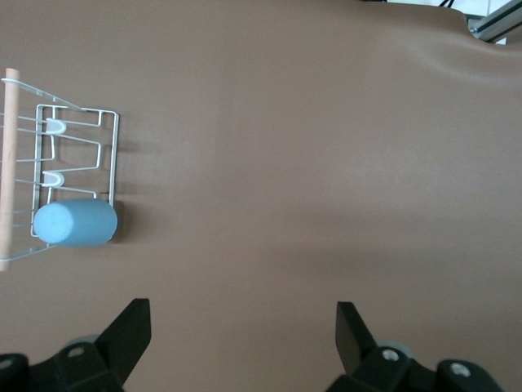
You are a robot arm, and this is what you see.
ok so the rack located at (107, 147) and the wooden dowel located at (11, 164), which one is further away from the camera in this shot
rack
100 millimetres of clearance, enough for the cup located at (76, 222)? Return a boolean.
true
Along its longest axis, how long is the cup located at (76, 222)? Measure in millimetres.
115
Estimate the distance from the camera to the cup located at (76, 222). Measure in millimetres.
415
